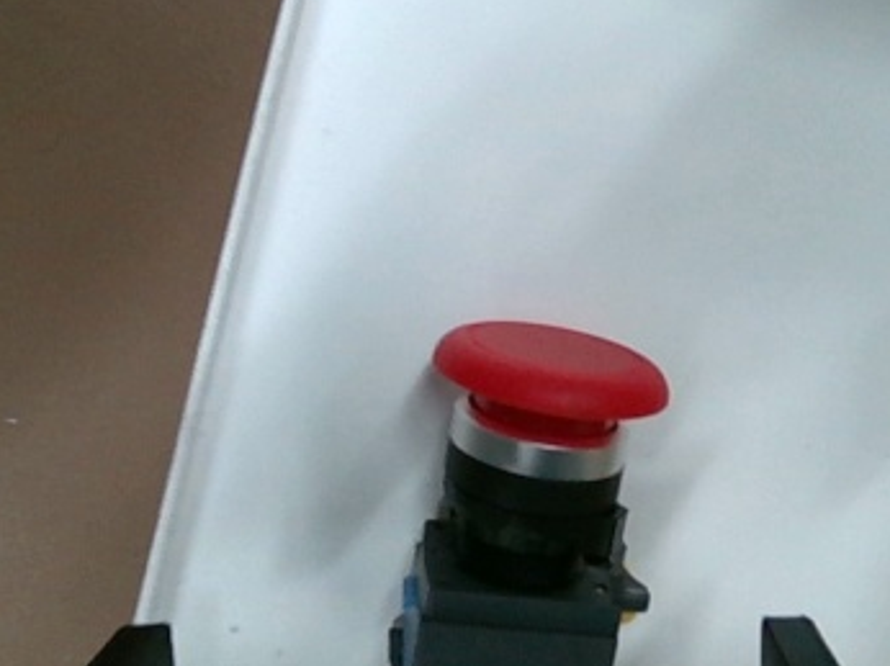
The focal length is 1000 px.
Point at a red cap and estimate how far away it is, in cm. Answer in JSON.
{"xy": [541, 381], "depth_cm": 15.2}
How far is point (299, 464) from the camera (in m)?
0.18
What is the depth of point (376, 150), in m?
0.17
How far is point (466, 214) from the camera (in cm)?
17.7
